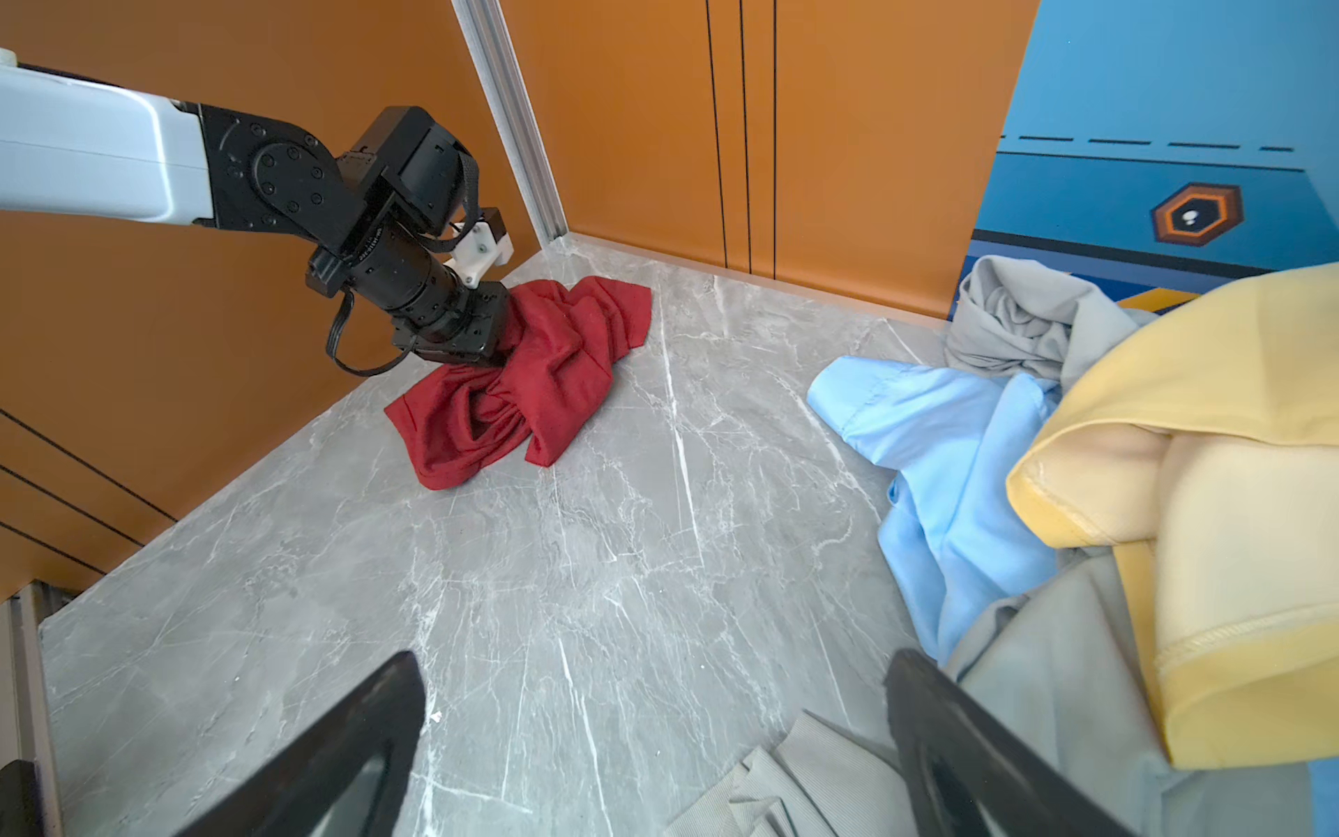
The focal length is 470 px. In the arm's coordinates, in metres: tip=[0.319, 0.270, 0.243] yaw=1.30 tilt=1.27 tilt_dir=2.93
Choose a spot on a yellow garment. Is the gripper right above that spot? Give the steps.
Yellow garment: pixel (1178, 463)
Spot straight below the gripper: (731, 825)
Offset right in the picture ≈ 0.228 m
Offset up in the picture ≈ 0.103 m
Picture right, in the arm's axes = (cos(yaw), sin(yaw)) = (cos(1.30), sin(1.30)) = (0.267, 0.964)
Picture up, in the arm's axes = (-sin(yaw), cos(yaw)) = (-0.964, 0.267)
Move = offset right × picture right + offset up × picture up = 0.228 × (0.267, 0.964) + 0.103 × (-0.964, 0.267) = (-0.038, 0.247) m
New position = tip + move = (0.319, 0.270) + (-0.038, 0.247) = (0.281, 0.517) m
Length of the move = √((-0.038)² + 0.247²) = 0.250 m
Lined up (within 0.02 m)? 0.250 ≥ 0.02, so no
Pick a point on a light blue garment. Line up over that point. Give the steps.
Light blue garment: pixel (946, 425)
Spot straight below the gripper: (731, 825)
Offset right in the picture ≈ 0.178 m
Offset up in the picture ≈ 0.192 m
Picture right, in the arm's axes = (cos(yaw), sin(yaw)) = (cos(1.30), sin(1.30)) = (0.267, 0.964)
Picture up, in the arm's axes = (-sin(yaw), cos(yaw)) = (-0.964, 0.267)
Move = offset right × picture right + offset up × picture up = 0.178 × (0.267, 0.964) + 0.192 × (-0.964, 0.267) = (-0.138, 0.223) m
New position = tip + move = (0.319, 0.270) + (-0.138, 0.223) = (0.181, 0.493) m
Length of the move = √((-0.138)² + 0.223²) = 0.262 m
Already lined up (within 0.02 m)? 0.262 ≥ 0.02, so no
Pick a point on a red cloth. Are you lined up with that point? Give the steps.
Red cloth: pixel (471, 411)
Spot straight below the gripper: (731, 825)
Offset right in the picture ≈ -0.215 m
Offset up in the picture ≈ 0.296 m
Picture right, in the arm's axes = (cos(yaw), sin(yaw)) = (cos(1.30), sin(1.30)) = (0.267, 0.964)
Picture up, in the arm's axes = (-sin(yaw), cos(yaw)) = (-0.964, 0.267)
Move = offset right × picture right + offset up × picture up = -0.215 × (0.267, 0.964) + 0.296 × (-0.964, 0.267) = (-0.343, -0.128) m
New position = tip + move = (0.319, 0.270) + (-0.343, -0.128) = (-0.024, 0.142) m
Length of the move = √((-0.343)² + (-0.128)²) = 0.366 m
Lined up (within 0.02 m)? 0.366 ≥ 0.02, so no
